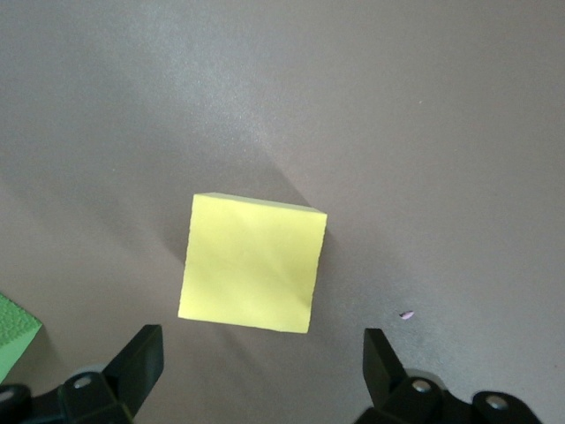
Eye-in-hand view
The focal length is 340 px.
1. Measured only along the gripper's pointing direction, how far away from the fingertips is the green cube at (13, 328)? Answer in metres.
0.040m
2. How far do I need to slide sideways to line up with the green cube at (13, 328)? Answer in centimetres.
15.4cm left
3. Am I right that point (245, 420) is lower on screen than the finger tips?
yes
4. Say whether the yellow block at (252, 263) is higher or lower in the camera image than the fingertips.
higher
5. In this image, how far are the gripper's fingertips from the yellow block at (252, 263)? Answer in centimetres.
4.0cm
